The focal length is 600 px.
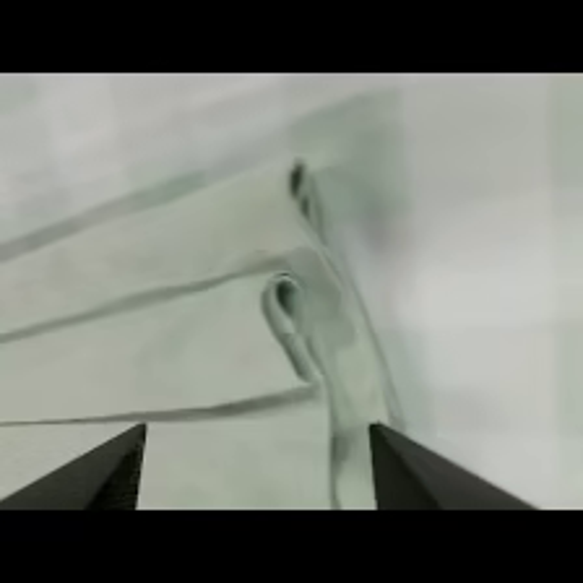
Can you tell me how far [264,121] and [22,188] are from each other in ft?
0.456

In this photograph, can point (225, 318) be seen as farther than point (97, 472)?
Yes

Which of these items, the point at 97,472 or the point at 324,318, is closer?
the point at 97,472

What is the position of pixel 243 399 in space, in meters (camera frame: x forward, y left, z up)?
(0.252, 0.004, -0.032)

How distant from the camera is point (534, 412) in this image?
19.0cm

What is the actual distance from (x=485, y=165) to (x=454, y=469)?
90 millimetres

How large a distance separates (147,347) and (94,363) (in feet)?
0.131

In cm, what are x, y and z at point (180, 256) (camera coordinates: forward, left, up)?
(24.8, 3.0, 2.8)

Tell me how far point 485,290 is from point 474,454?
5.8 centimetres

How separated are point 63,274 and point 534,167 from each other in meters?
0.212

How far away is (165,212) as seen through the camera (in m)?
0.247

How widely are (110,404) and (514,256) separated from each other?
0.665ft

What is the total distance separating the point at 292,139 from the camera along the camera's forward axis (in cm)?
20.7

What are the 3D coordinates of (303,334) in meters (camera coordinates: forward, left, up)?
(0.226, -0.019, -0.004)

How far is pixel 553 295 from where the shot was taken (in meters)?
0.177

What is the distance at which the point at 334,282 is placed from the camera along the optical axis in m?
0.214

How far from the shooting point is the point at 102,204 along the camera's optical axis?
262 mm

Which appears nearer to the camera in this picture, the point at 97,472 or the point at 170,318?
the point at 97,472

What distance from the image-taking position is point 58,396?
1.063ft

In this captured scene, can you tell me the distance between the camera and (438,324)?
19.8cm

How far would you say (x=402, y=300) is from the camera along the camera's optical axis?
20.3 centimetres
